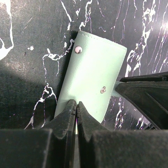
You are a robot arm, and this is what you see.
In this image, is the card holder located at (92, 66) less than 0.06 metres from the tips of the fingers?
Yes

